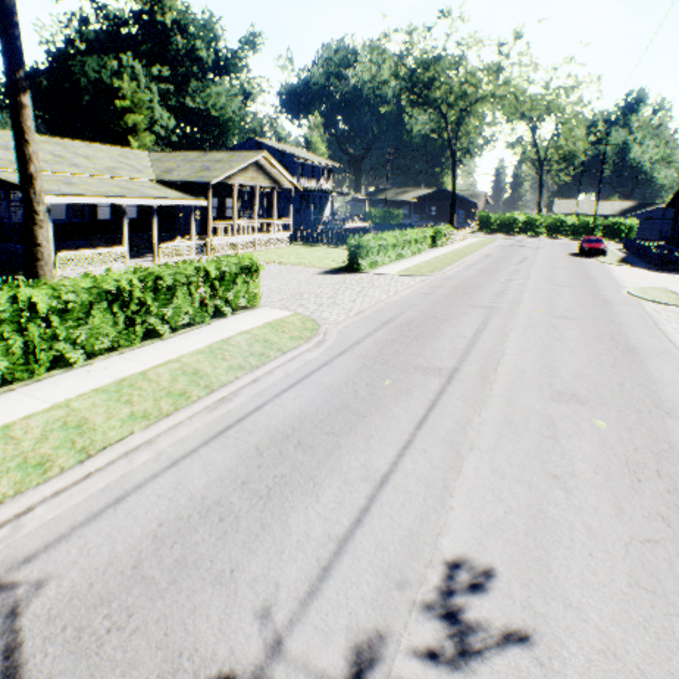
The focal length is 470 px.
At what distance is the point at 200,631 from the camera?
4.29 metres

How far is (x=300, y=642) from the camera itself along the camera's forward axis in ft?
14.0

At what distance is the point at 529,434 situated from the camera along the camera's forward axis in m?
8.19

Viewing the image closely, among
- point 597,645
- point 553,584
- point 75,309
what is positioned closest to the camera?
point 597,645

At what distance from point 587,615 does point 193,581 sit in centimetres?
373

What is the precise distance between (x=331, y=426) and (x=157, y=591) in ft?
12.6

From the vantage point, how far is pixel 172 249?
2828cm

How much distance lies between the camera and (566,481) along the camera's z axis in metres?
6.90

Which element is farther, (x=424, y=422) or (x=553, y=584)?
(x=424, y=422)

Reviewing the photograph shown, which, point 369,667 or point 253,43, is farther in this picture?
point 253,43

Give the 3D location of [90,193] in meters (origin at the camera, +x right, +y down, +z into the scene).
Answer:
(-11.24, -6.63, 20.20)

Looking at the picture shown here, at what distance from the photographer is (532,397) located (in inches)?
383

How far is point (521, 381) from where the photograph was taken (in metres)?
10.6

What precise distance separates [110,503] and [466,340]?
33.0ft

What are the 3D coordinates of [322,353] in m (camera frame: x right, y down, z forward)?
(-0.44, 0.29, 11.69)

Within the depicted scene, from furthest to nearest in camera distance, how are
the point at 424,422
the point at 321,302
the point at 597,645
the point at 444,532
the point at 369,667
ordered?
the point at 321,302 > the point at 424,422 > the point at 444,532 > the point at 597,645 > the point at 369,667

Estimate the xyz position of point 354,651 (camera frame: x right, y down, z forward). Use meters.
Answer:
(0.12, 2.57, 4.22)

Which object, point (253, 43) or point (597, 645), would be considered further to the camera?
point (253, 43)

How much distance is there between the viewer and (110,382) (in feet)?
29.3

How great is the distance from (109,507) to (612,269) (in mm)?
33978

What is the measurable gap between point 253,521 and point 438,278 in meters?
20.2

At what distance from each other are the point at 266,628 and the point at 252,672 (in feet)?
1.31

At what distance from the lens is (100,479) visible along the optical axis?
6.25m
